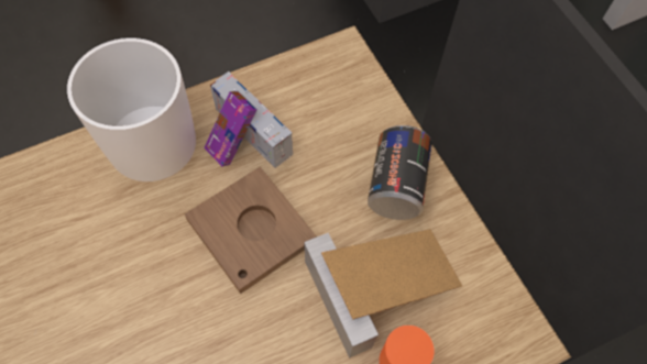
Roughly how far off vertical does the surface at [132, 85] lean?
About 3°.

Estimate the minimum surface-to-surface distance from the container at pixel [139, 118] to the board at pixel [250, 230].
About 69mm.

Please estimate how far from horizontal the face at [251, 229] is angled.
About 0°.

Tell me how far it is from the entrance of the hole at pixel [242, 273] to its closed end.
About 17mm.

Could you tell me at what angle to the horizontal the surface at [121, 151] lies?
About 88°.

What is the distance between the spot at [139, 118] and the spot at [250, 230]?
About 245mm.

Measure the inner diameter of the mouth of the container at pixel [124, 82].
About 129mm.

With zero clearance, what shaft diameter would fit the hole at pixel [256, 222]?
About 52mm.

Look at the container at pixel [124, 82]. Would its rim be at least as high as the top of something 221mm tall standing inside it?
No.

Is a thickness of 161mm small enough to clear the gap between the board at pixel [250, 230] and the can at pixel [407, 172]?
No.

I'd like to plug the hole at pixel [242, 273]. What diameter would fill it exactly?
About 13mm.

